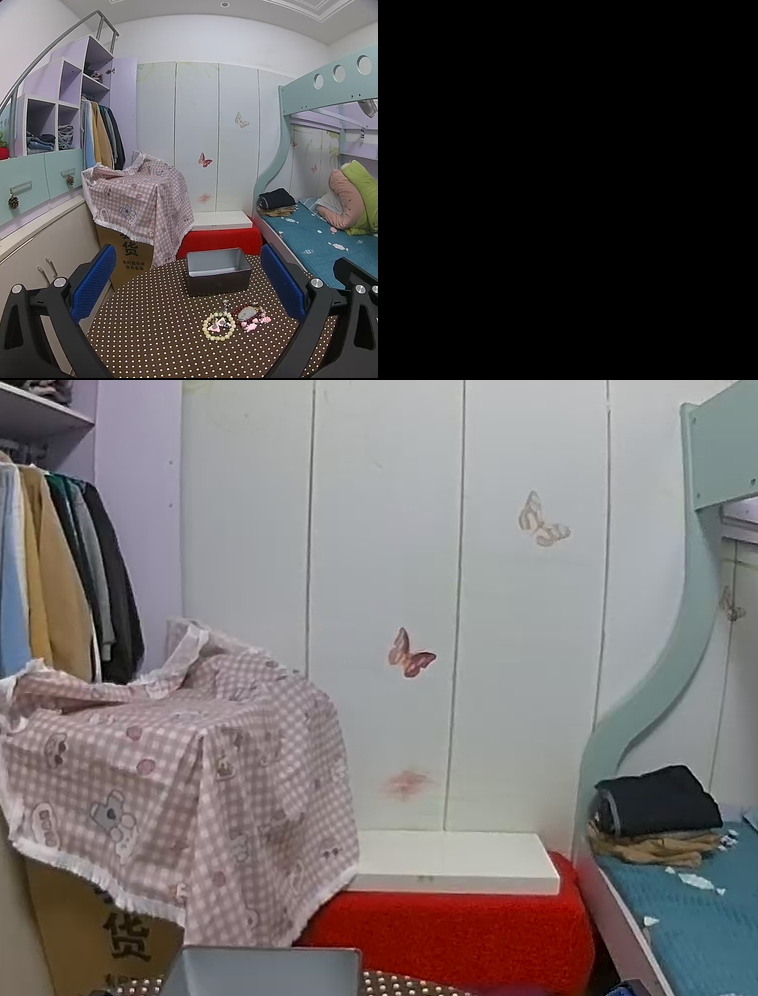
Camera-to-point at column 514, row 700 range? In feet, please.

5.5

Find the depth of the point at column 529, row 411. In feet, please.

5.1

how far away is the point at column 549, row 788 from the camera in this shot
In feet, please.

5.5

